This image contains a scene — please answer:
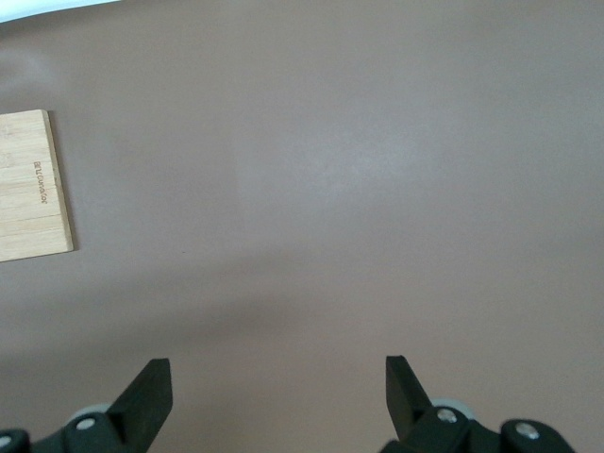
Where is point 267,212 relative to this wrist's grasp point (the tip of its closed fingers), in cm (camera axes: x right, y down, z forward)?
(-5.1, -8.5, 45.4)

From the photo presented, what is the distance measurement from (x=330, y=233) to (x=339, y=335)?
178 millimetres

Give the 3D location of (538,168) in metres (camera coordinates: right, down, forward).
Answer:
(0.398, -0.101, 0.615)

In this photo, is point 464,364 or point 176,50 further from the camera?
point 464,364

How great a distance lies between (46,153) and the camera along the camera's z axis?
596 mm

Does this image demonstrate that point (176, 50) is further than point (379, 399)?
No

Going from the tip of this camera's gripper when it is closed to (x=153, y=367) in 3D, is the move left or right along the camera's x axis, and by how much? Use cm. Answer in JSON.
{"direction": "left", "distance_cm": 4.9}

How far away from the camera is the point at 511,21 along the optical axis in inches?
23.54

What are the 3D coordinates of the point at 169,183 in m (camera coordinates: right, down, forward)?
(-0.227, -0.075, 0.614)

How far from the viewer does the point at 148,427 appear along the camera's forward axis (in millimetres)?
131

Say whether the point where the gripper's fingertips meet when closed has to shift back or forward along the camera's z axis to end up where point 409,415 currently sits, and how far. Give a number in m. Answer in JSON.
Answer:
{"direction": "back", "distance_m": 0.046}

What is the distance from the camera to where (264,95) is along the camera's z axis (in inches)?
23.81

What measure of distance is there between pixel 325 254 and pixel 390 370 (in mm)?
482

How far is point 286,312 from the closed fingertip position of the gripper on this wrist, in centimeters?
47.4

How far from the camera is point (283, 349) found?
634mm

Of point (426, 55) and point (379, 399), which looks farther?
point (379, 399)

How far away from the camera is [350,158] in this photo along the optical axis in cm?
61.3

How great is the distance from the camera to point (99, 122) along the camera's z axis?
0.606 m

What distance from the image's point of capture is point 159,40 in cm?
59.7

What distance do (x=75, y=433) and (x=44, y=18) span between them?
732 mm

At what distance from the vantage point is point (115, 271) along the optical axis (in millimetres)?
622

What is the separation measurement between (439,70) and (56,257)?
720mm

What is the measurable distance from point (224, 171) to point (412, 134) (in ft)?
1.057

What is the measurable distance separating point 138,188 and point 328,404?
0.498 metres

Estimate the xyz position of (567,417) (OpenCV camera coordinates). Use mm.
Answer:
(469, 338, 645)
